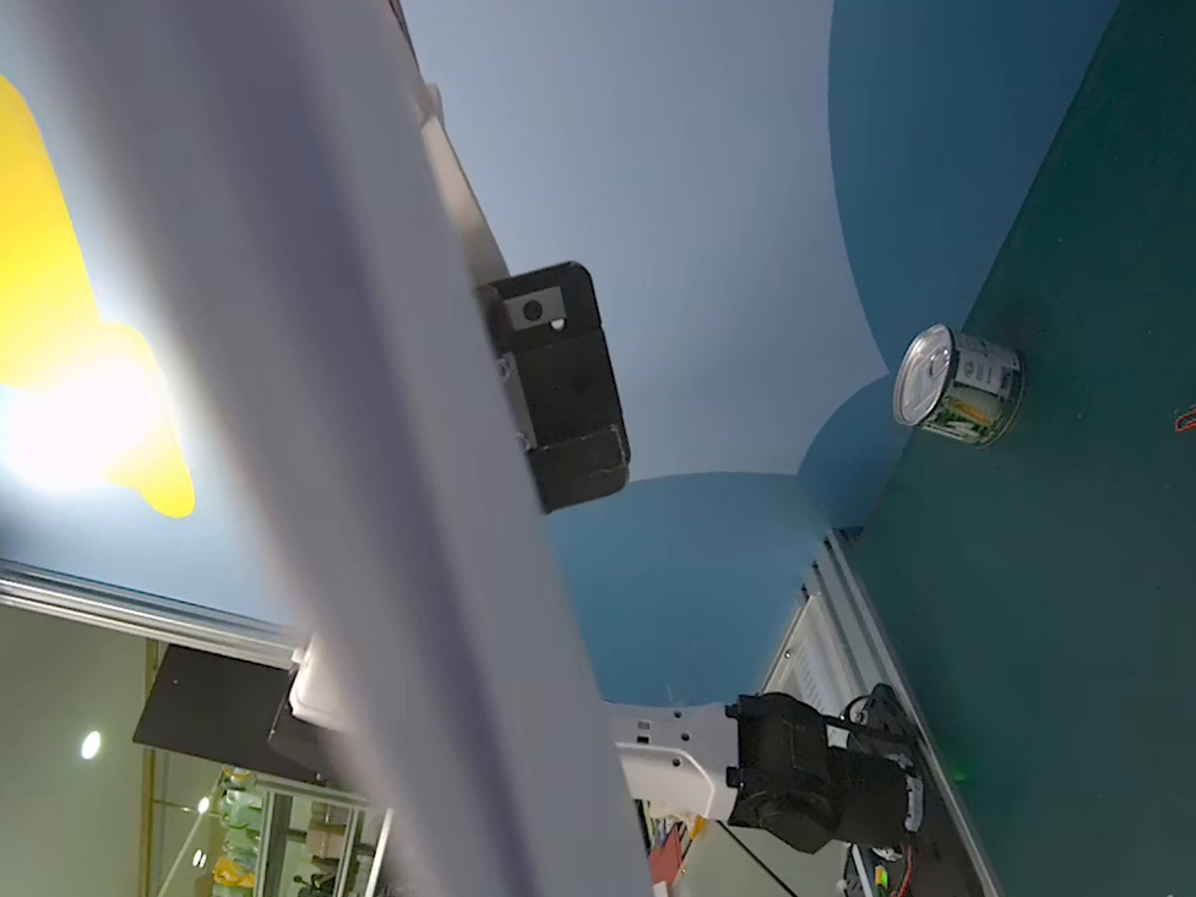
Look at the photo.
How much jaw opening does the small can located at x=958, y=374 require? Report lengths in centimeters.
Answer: That'd be about 9.2 cm.
